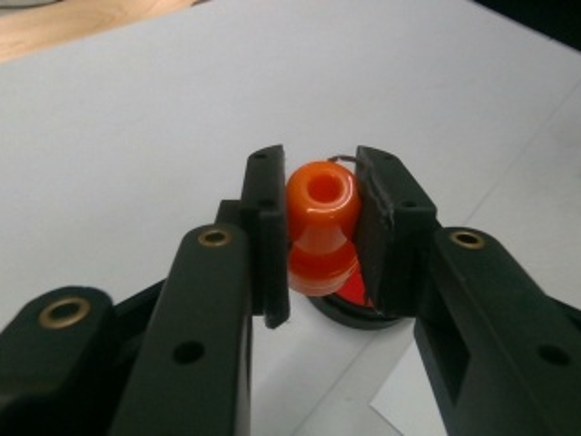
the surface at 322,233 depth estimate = 100 millimeters
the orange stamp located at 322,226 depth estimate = 99 millimeters
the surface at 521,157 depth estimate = 290 millimeters
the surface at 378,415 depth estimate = 166 millimeters
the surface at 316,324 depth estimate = 187 millimeters
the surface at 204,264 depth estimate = 69 millimeters
